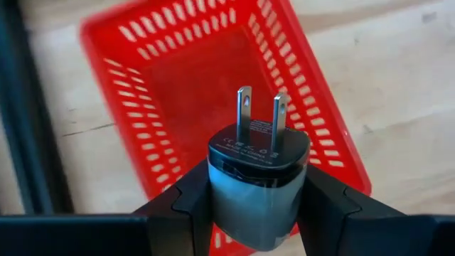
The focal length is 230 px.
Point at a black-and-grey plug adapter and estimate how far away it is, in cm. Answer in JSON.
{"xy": [258, 149], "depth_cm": 7.6}
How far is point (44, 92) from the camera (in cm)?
18.6
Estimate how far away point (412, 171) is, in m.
0.184
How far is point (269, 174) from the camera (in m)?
0.068
